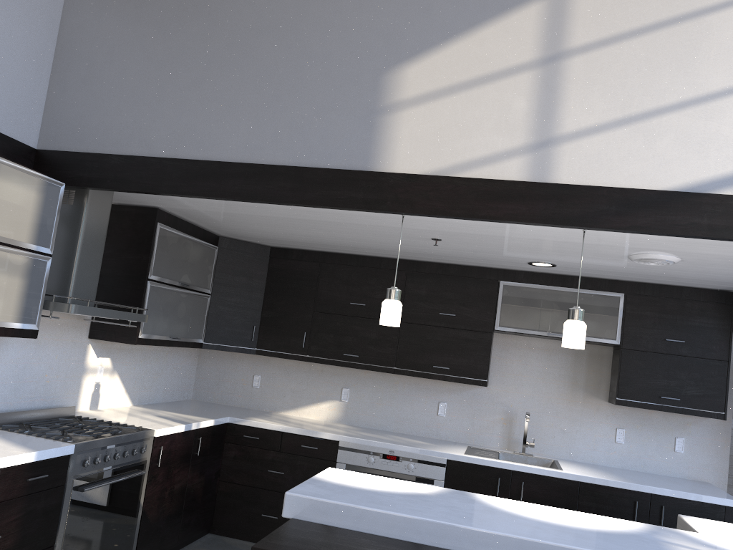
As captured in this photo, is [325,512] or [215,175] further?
[215,175]

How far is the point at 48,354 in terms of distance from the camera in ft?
12.6

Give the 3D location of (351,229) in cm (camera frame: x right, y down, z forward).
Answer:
(-9, -36, 410)

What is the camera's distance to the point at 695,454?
187 inches

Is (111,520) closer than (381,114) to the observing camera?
No

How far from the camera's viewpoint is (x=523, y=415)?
504cm

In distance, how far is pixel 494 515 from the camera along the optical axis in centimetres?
249

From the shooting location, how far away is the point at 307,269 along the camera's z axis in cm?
523

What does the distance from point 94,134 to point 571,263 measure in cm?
306

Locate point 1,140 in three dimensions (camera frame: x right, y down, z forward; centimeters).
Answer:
(-189, -75, 328)

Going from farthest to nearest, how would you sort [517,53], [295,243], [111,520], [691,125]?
[295,243] > [111,520] > [517,53] > [691,125]

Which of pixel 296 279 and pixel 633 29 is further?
pixel 296 279

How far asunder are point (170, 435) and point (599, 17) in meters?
3.39

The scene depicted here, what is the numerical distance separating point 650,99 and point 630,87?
0.10 m

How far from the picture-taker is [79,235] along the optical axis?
141 inches

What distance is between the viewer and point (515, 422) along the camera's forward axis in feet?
16.6

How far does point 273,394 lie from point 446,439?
1.53 meters

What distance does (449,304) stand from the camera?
4943 mm

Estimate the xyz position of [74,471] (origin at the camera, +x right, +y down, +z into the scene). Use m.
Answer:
(-1.45, 0.93, 3.15)

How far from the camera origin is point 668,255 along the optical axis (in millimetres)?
3609

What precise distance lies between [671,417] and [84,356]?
4.24 m

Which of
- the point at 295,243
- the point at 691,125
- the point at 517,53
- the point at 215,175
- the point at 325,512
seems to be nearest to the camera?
the point at 325,512

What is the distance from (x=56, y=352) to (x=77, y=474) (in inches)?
39.9
